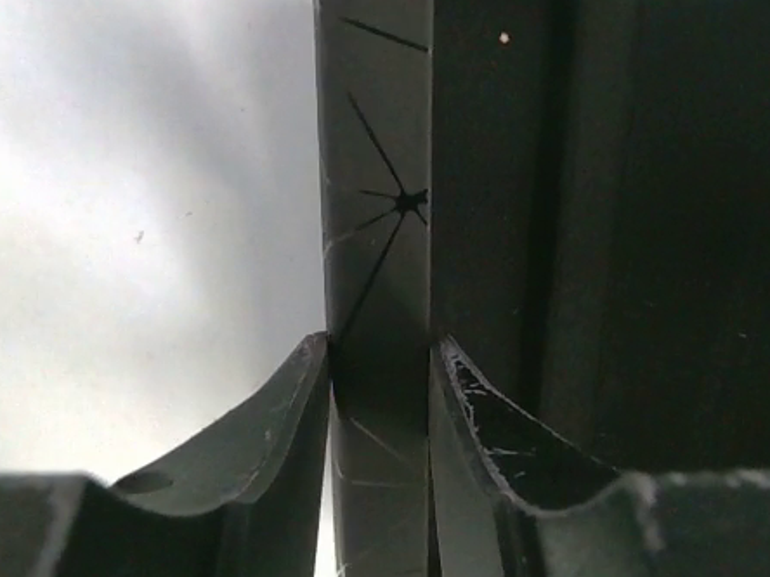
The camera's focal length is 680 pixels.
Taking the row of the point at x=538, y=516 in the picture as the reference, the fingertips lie above it.
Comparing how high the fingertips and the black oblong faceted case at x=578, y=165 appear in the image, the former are lower.
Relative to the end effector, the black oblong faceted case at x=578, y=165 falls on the right.
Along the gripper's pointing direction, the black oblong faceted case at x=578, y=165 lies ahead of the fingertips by 4.4 centimetres.
